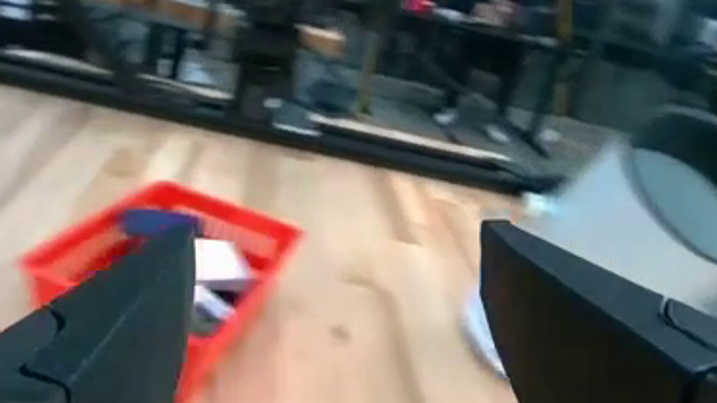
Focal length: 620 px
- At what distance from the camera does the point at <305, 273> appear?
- That's 49.3 centimetres.
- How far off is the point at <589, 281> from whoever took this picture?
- The depth is 8.5 centimetres.
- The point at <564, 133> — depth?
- 456.1 centimetres, roughly.
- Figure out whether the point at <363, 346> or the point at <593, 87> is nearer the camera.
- That's the point at <363, 346>.
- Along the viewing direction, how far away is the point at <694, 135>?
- Depth: 40.9 centimetres.
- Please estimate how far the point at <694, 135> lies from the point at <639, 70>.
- It comes to 453.0 centimetres.
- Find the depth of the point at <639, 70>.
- I'd estimate 449.9 centimetres.
